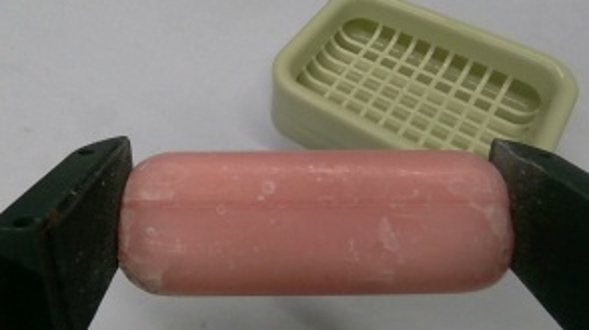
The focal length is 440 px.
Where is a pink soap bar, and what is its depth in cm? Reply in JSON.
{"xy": [313, 223], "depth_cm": 8.1}
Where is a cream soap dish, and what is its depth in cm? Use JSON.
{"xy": [423, 77], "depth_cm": 21.7}
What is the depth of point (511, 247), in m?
0.085
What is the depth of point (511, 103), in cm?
20.5
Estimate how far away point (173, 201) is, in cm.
8.3
